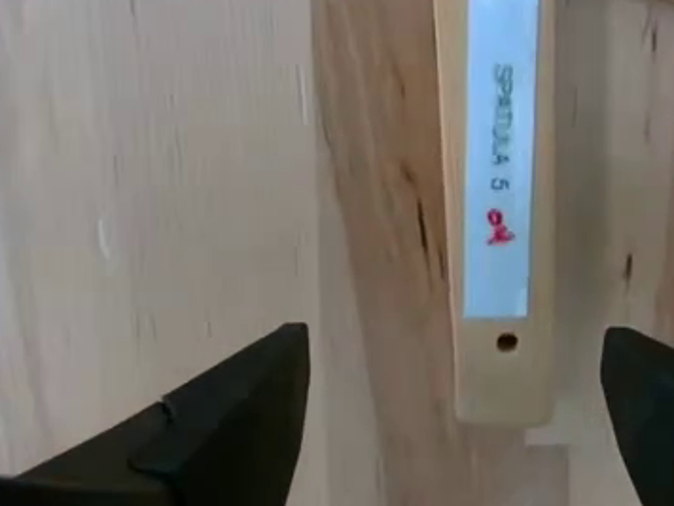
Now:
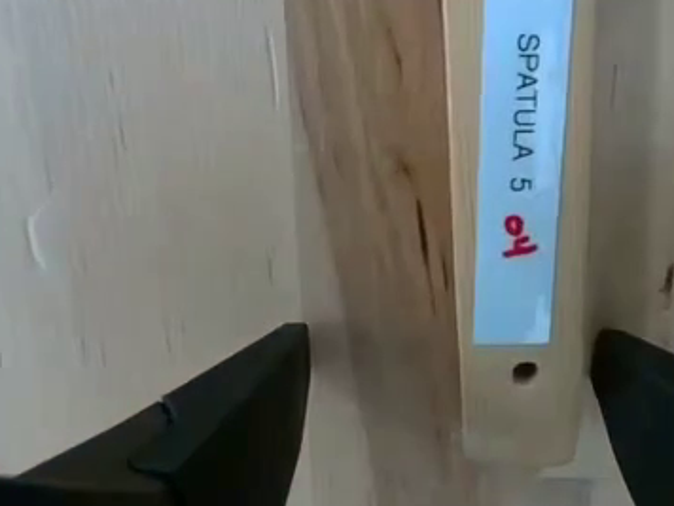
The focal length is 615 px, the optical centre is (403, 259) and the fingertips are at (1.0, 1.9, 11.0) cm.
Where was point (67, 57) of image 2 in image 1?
[138, 84]
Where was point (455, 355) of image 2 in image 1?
[449, 330]
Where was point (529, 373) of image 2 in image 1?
[511, 342]
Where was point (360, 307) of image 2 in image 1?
[370, 288]
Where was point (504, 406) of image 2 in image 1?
[490, 372]
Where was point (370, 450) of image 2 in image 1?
[377, 417]
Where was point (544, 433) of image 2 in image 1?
[524, 397]
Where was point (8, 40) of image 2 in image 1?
[92, 72]
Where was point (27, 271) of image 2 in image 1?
[94, 263]
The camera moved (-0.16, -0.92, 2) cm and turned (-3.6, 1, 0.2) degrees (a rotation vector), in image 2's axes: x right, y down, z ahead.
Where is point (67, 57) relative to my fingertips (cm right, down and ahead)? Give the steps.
Match in image 1: (138, 84)
Lens distortion: small
Corrected for the turn = (138, 84) rotated by (3.6, -1, -0.2) degrees = (119, 41)
Parallax in x = 119 - 67 = 52 px
Pixels from centre = 119 - 403 = -284 px
Depth = (focal length * move right - pixels from centre * move ahead) / parallax = (615 * (-0.16) - (-284) * 2) / 52 = (-98.4 - (-568)) / 52 = 469.6 / 52 = 9.0 cm
Right of the camera = (x - centre x) * depth / focal length = (67 - 403) * 9.0 / 615 = -4.9 cm
Down from the camera = (y - centre y) * depth / focal length = (57 - 259) * 9.0 / 615 = -3.0 cm
From the fingertips = (right, down, depth) - fingertips = (-4.9, -3.0, 9.0) - (1.0, 1.9, 11.0) = (-5.9, -4.9, -2.0) cm
If I closed now, would that point be between the fingertips? no
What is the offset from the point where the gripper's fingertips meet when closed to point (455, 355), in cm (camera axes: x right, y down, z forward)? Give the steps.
Match in image 1: (449, 330)
Lens distortion: small
Corrected for the turn = (449, 330) rotated by (3.6, -1, -0.2) degrees = (438, 291)
Parallax in y = 291 - 355 = -64 px
Pixels from centre = 291 - 259 = 32 px
Depth = (focal length * move down - pixels from centre * move ahead) / parallax = (615 * (-0.92) - 32 * 2) / (-64) = (-565.8 - 64) / (-64) = -629.8 / (-64) = 9.8 cm
Right of the camera = (x - centre x) * depth / focal length = (455 - 403) * 9.8 / 615 = 0.8 cm
Down from the camera = (y - centre y) * depth / focal length = (355 - 259) * 9.8 / 615 = 1.5 cm
From the fingertips = (right, down, depth) - fingertips = (0.8, 1.5, 9.8) - (1.0, 1.9, 11.0) = (-0.2, -0.4, -1.2) cm
If I closed now, would that point be between the fingertips? yes
